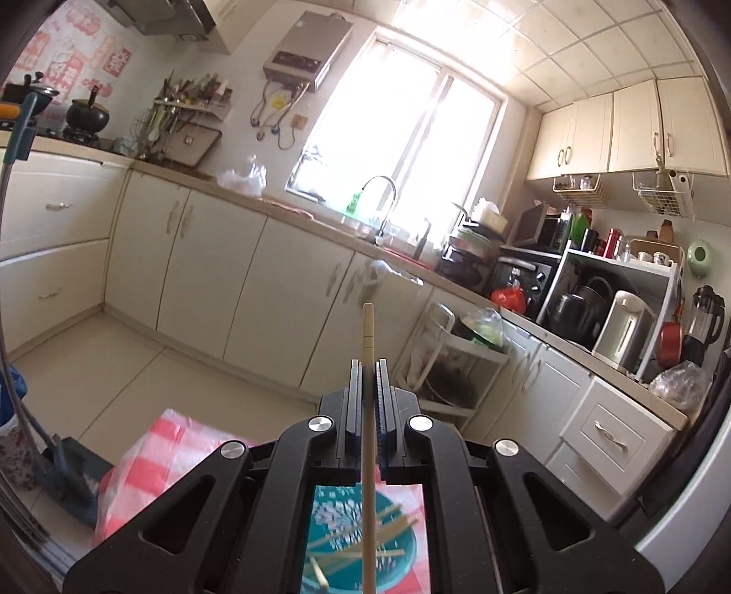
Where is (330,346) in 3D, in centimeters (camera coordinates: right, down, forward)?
(-14.1, 20.8, 118.3)

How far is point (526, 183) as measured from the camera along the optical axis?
1.592m

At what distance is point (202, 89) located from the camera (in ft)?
3.689

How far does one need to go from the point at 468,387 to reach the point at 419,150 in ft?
4.718

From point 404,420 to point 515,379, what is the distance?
1127 mm

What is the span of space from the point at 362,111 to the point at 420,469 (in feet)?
6.125

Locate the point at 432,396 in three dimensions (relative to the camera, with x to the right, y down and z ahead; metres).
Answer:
(0.278, 0.401, 1.066)

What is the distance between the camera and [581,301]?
3.216 ft

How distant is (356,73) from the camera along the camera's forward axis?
4.633ft

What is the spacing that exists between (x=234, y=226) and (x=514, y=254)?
1508 millimetres

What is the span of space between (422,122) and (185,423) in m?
1.948

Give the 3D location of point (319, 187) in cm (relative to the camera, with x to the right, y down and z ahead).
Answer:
(-26.2, -65.4, 157.4)

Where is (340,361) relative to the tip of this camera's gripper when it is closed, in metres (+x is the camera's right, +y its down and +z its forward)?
(-0.102, 0.245, 1.077)

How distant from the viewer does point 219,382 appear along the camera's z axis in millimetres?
1087

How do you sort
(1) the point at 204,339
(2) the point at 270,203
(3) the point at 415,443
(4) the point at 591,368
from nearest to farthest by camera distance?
(3) the point at 415,443 < (4) the point at 591,368 < (2) the point at 270,203 < (1) the point at 204,339

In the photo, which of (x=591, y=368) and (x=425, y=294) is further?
(x=425, y=294)

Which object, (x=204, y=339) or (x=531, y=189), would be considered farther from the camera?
(x=531, y=189)

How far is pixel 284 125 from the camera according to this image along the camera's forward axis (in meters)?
1.380

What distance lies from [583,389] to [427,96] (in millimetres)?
1903

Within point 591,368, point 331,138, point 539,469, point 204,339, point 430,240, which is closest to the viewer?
point 539,469

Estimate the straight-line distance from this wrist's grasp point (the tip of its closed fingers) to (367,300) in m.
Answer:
0.951

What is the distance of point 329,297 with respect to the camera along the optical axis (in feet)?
3.704

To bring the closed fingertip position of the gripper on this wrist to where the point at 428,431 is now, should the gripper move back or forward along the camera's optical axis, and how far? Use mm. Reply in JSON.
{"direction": "back", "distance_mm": 56}

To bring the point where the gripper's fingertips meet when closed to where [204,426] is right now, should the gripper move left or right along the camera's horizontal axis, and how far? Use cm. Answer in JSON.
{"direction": "left", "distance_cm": 26.1}

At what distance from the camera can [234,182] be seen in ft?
3.557

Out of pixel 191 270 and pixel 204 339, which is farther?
pixel 204 339

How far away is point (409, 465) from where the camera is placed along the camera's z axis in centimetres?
6.6
